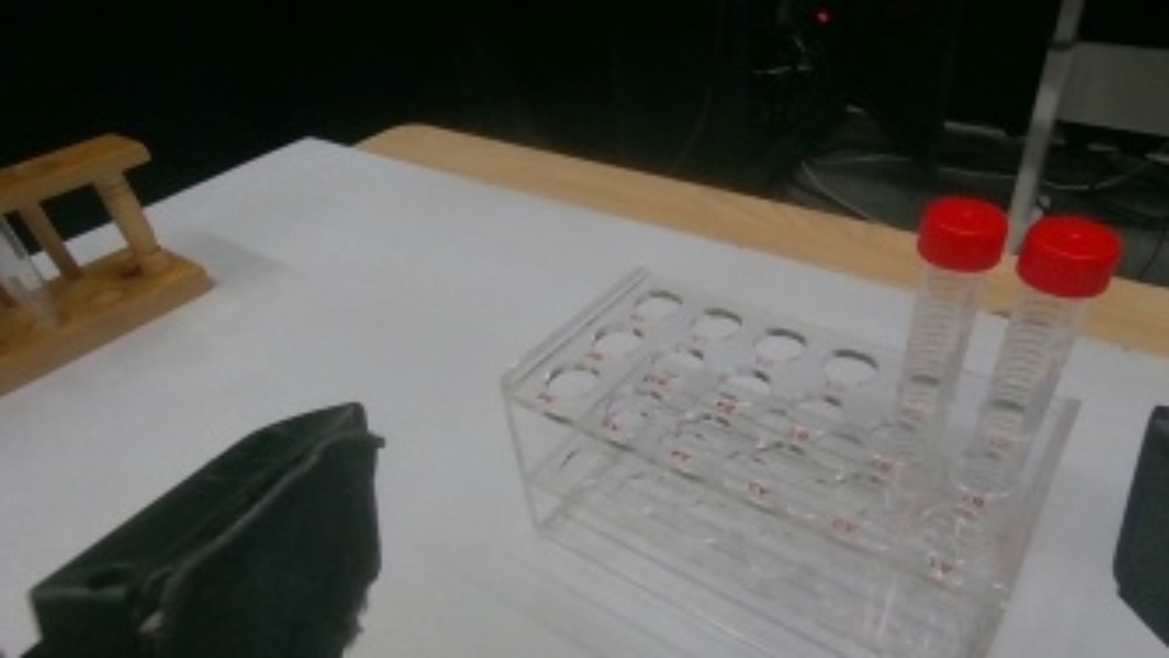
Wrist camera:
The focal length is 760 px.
the red cap at pixel (x=1072, y=246) width estimate (mm) = 20
farther from camera (the red cap at pixel (x=1072, y=246) vs the wooden rack at pixel (x=113, y=295)) = wooden rack
true distance the wooden rack at pixel (x=113, y=295) to the red cap at pixel (x=1072, y=246) (mm) = 463
